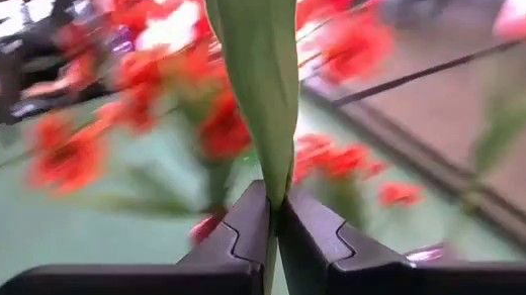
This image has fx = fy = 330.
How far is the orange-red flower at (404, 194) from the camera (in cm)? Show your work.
True size ≈ 5.3 cm
Edge pixels: (379, 193), (419, 195)
Size in pixels = √((419 - 379)² + (195 - 193)²) = 40 px
Depth = focal length × true size / size in pixels = 330 × 5.3 / 40 = 43.7 cm
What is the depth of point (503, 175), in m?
1.664
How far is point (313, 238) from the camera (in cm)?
6.7
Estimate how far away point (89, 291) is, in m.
0.034
